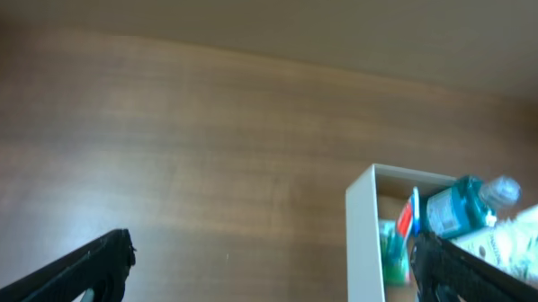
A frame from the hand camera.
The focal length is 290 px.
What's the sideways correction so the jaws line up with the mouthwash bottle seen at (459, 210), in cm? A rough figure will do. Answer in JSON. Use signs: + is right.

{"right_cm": 26}

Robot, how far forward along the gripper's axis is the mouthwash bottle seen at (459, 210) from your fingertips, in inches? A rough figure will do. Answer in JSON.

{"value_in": 10}

